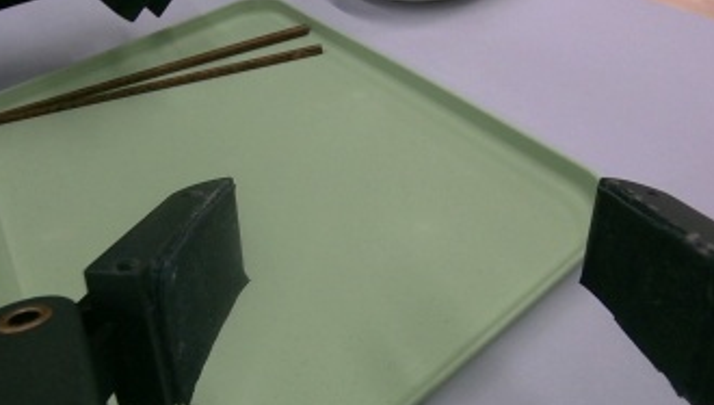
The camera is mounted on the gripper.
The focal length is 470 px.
Question: Camera distance of the spot at (x=613, y=148)? Reply in plain English.
Answer: The depth is 26.0 centimeters.

Question: Locate the chopsticks with one point.
Answer: (x=148, y=74)

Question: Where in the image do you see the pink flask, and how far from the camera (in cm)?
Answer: This image doesn't seem to have a pink flask in it.

Question: distance from camera to the spot at (x=241, y=76)? Reply in plain English.
Answer: Depth: 36.5 centimeters.

Question: Need depth of the tray @ (x=364, y=180) from the camera. Reply in plain English.
Answer: 26.4 centimeters.

